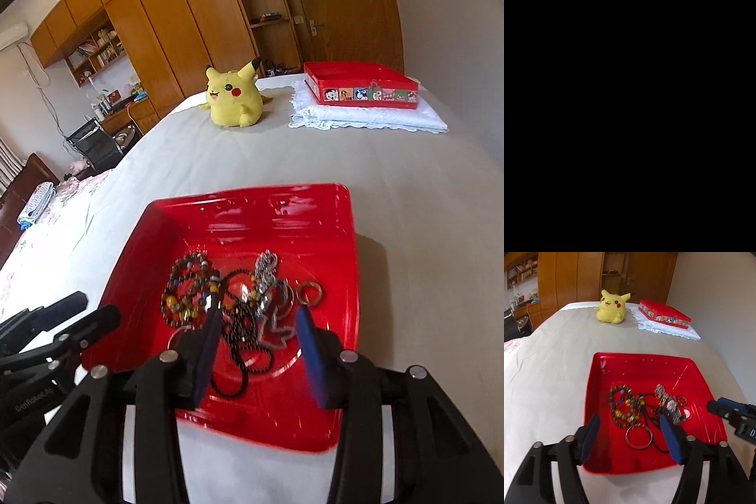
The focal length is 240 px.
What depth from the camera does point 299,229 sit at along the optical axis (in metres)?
0.276

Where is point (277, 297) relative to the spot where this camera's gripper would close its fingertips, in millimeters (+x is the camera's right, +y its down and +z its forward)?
(19, 6, 95)

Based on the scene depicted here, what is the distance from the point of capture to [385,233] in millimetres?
247

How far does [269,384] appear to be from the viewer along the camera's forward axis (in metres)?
0.193

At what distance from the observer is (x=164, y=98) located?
1.787 meters

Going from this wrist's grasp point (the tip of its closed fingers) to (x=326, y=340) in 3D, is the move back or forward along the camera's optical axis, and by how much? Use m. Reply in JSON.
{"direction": "back", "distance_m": 0.040}

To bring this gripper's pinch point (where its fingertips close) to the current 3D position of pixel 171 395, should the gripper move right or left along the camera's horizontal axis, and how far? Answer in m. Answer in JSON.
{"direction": "left", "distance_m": 0.031}

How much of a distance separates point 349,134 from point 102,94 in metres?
3.277

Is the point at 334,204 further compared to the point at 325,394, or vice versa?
the point at 334,204

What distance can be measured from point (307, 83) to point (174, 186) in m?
0.449

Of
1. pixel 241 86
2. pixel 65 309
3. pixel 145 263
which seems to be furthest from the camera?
pixel 241 86

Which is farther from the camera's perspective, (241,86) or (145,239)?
(241,86)

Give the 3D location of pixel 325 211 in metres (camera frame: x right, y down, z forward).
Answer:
(0.080, -0.044, 0.249)

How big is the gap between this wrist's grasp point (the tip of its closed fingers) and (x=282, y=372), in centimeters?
10.2

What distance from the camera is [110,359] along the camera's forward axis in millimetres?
216

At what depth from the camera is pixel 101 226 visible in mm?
433

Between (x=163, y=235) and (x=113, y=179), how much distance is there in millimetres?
401

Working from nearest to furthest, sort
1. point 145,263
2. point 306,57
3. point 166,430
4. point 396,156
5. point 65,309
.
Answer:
1. point 166,430
2. point 65,309
3. point 145,263
4. point 396,156
5. point 306,57

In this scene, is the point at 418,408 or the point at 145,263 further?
the point at 145,263

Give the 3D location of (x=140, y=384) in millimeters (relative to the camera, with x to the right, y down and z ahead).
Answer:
(-36, 42, 61)

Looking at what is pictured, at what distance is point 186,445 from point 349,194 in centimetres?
29.4

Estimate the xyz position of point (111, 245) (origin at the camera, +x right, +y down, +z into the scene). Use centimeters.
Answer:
(-26.0, -1.3, 38.4)

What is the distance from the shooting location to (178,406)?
0.063 meters

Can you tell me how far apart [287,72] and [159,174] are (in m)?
1.821

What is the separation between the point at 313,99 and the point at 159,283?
19.97 inches

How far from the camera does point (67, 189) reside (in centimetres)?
167.0

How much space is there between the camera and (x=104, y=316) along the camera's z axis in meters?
0.131
